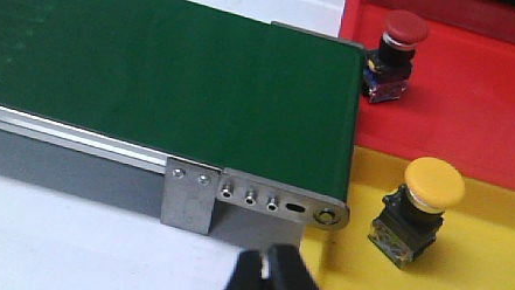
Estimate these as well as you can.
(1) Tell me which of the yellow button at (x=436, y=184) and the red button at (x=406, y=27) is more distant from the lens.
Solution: red button
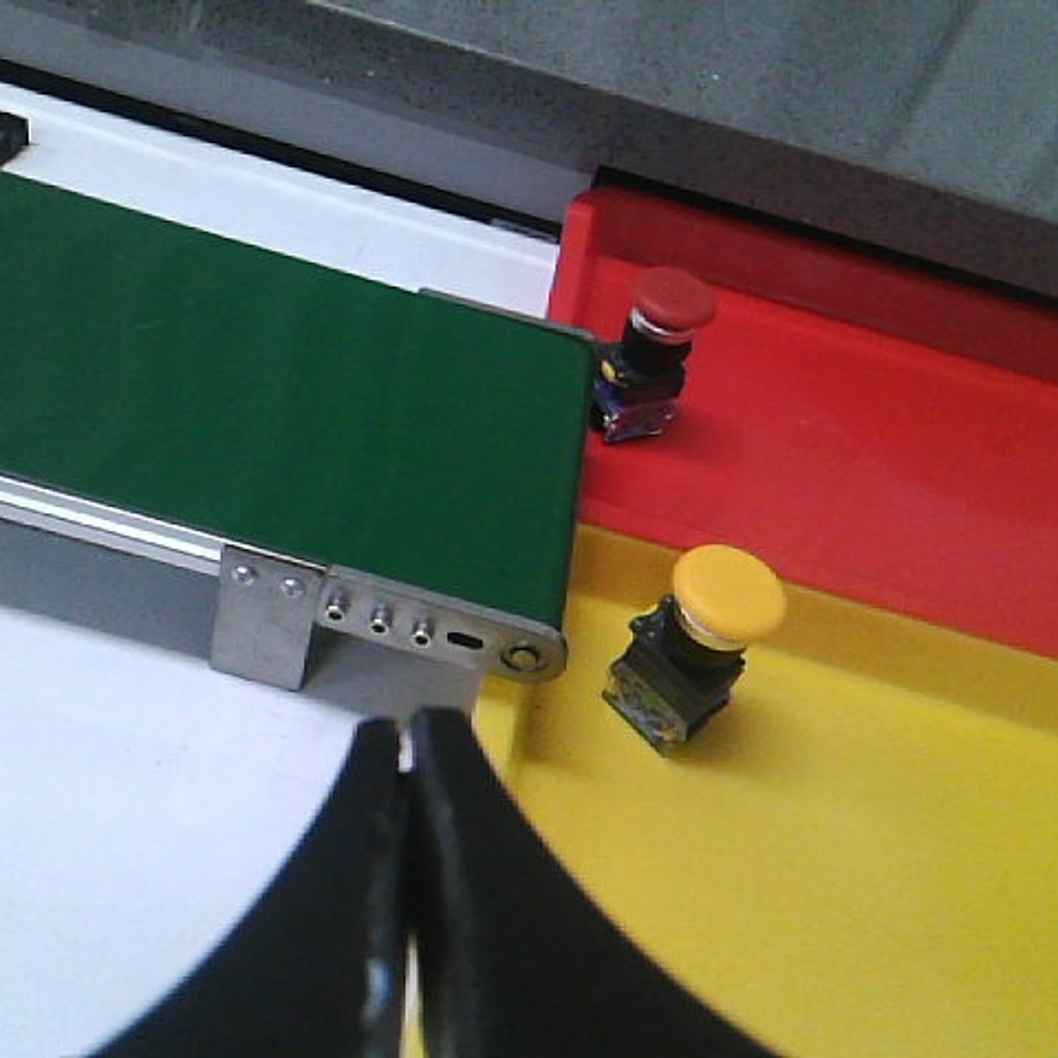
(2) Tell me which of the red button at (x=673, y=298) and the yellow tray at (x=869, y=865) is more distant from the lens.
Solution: red button
